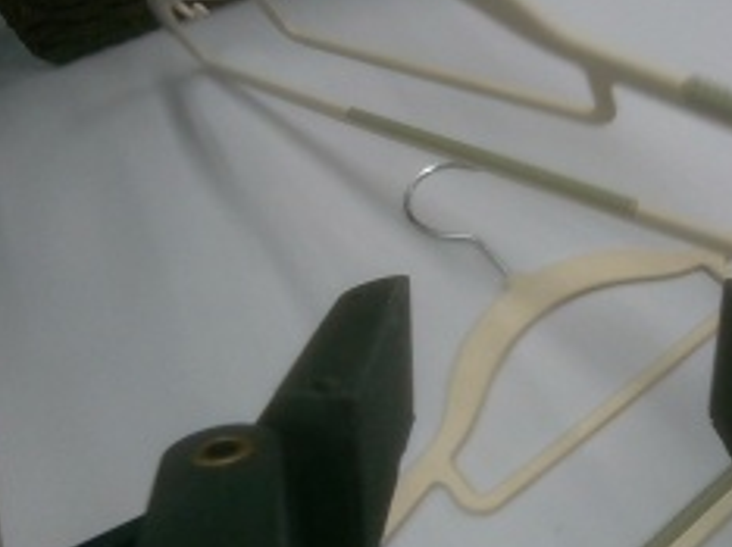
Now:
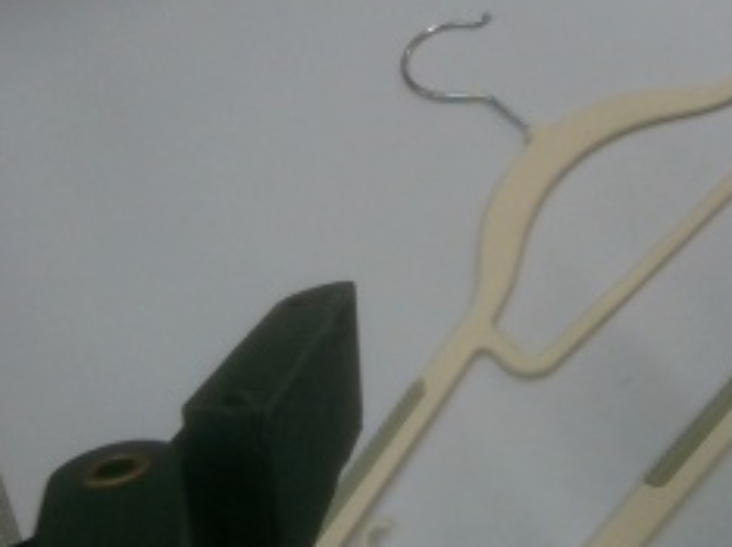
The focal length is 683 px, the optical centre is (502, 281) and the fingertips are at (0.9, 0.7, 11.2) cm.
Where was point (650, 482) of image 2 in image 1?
out of view
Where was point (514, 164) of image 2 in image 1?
[491, 308]
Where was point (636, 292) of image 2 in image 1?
[581, 444]
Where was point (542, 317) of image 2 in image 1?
[495, 458]
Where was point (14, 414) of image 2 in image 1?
[21, 490]
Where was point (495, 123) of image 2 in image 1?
[480, 267]
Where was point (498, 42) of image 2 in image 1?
[491, 192]
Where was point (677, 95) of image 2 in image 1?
[645, 259]
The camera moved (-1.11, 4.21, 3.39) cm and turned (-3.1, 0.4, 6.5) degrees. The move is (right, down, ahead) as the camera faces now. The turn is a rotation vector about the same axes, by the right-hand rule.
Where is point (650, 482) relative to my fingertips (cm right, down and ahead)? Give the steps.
Match in image 1: out of view, so can't triangulate
Depth by eye ~ 20.3 cm
Right of the camera = (x - centre x) * depth / focal length = (650 - 502) * 20.3 / 683 = 4.4 cm
Down from the camera = (y - centre y) * depth / focal length = (482 - 281) * 20.3 / 683 = 6.0 cm
From the fingertips = (right, down, depth) - fingertips = (4.4, 6.0, 20.3) - (0.9, 0.7, 11.2) = (3.5, 5.3, 9.1) cm
Between the fingers? no
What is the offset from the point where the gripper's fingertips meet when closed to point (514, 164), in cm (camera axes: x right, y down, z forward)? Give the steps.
Match in image 1: (491, 308)
Lens distortion: small
Without the rotation = (491, 308) rotated by (3.1, -0.4, -6.5) degrees = (487, 272)
Shift in y = 272 - 164 = 108 px
Pixels from centre = 272 - 281 = -9 px
Depth = (focal length * move down - pixels from centre * move ahead) / shift = (683 * 4.21 - (-9) * 3.39) / 108 = (2875.43 - (-30.51)) / 108 = 2905.94 / 108 = 26.9 cm
Right of the camera = (x - centre x) * depth / focal length = (514 - 502) * 26.9 / 683 = 0.5 cm
Down from the camera = (y - centre y) * depth / focal length = (164 - 281) * 26.9 / 683 = -4.6 cm
From the fingertips = (right, down, depth) - fingertips = (0.5, -4.6, 26.9) - (0.9, 0.7, 11.2) = (-0.4, -5.3, 15.7) cm
Between the fingers? no
